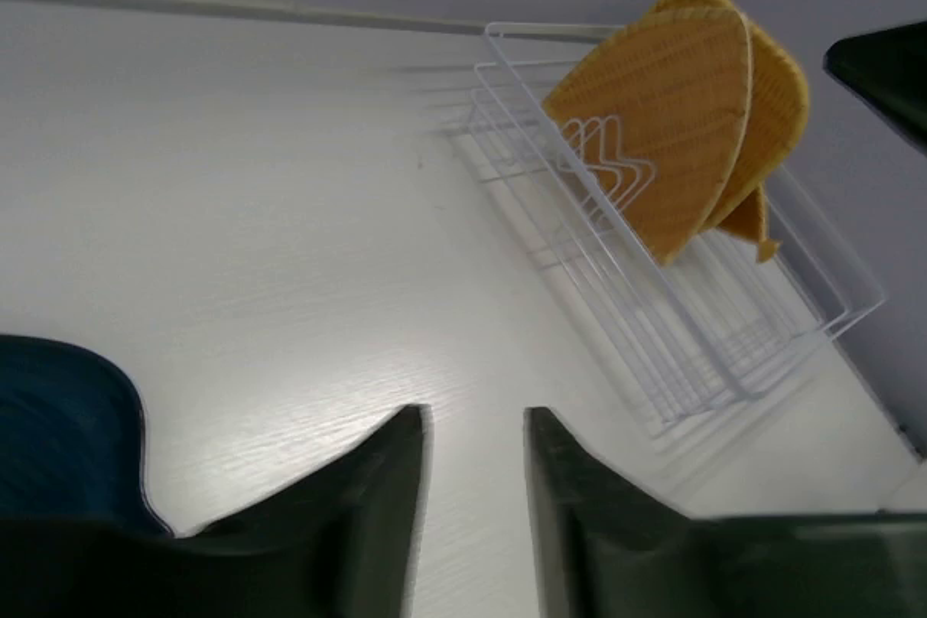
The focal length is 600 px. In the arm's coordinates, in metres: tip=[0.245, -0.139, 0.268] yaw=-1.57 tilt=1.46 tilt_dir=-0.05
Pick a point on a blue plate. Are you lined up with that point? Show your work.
Blue plate: at (60, 435)
Going straight down, the gripper lands at: (297, 594)
Offset right in the image ≈ -0.140 m
Offset up in the image ≈ 0.066 m
Image right, in the arm's axes = (cos(yaw), sin(yaw)) = (cos(-1.57), sin(-1.57)) = (0.001, -1.000)
Image up, in the arm's axes = (-sin(yaw), cos(yaw)) = (1.000, 0.001)
Move = offset right × image right + offset up × image up = -0.140 × (0.001, -1.000) + 0.066 × (1.000, 0.001) = (0.066, 0.140) m
New position = tip + move = (0.245, -0.139) + (0.066, 0.140) = (0.311, 0.001) m
Distance to move = √(0.066² + 0.140²) = 0.155 m
Lined up (within 0.02 m)? 0.155 ≥ 0.02, so no
